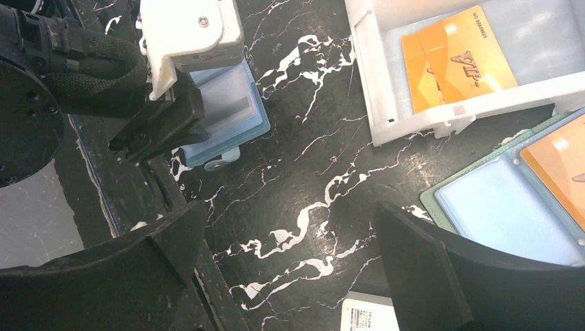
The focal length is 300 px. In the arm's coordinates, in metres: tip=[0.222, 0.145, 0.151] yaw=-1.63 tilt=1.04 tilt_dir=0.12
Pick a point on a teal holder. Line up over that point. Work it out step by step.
Teal holder: at (497, 214)
Where the gripper would land: (333, 207)
Gap right in the image ~ 0.133 m
Gap up in the image ~ -0.007 m
Image right, in the arm's axes = (cos(yaw), sin(yaw)) = (cos(-1.63), sin(-1.63)) = (-0.059, -0.998)
Image up, in the arm's axes = (-sin(yaw), cos(yaw)) = (0.998, -0.059)
Move = gap right * image right + gap up * image up = 0.133 * (-0.059, -0.998) + (-0.007) * (0.998, -0.059) = (-0.015, -0.132) m
New position = tip + move = (0.222, 0.145) + (-0.015, -0.132) = (0.207, 0.013) m
Distance to move = sqrt((-0.015)**2 + (-0.132)**2) = 0.133 m
Lined up to begin with (within 0.02 m)? 0.133 >= 0.02, so no
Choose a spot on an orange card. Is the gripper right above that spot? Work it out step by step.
Orange card: at (459, 65)
Where the gripper would land: (333, 207)
Gap right in the image ~ 0.115 m
Gap up in the image ~ 0.120 m
Image right, in the arm's axes = (cos(yaw), sin(yaw)) = (cos(-1.63), sin(-1.63)) = (-0.059, -0.998)
Image up, in the arm's axes = (-sin(yaw), cos(yaw)) = (0.998, -0.059)
Move = gap right * image right + gap up * image up = 0.115 * (-0.059, -0.998) + 0.120 * (0.998, -0.059) = (0.113, -0.122) m
New position = tip + move = (0.222, 0.145) + (0.113, -0.122) = (0.335, 0.023) m
Distance to move = sqrt(0.113**2 + (-0.122)**2) = 0.166 m
Lined up (within 0.02 m)? 0.166 >= 0.02, so no
